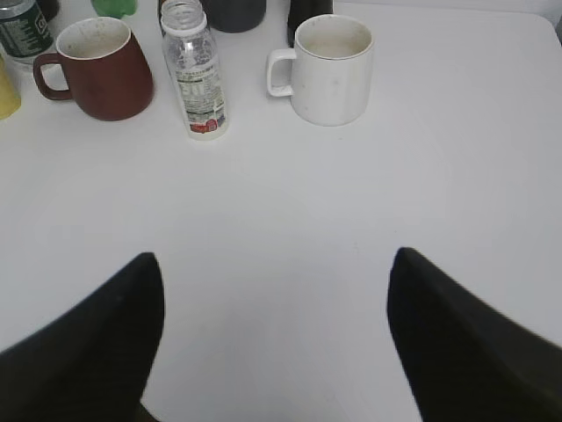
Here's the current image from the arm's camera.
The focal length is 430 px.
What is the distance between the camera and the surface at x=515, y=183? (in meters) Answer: 0.428 m.
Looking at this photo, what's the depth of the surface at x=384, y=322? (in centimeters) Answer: 34.7 cm.
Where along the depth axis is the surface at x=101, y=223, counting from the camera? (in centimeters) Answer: 40.8 cm.
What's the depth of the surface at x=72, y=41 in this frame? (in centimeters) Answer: 46.8 cm.
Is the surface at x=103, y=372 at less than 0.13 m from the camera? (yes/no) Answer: Yes.
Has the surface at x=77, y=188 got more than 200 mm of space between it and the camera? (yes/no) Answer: Yes.
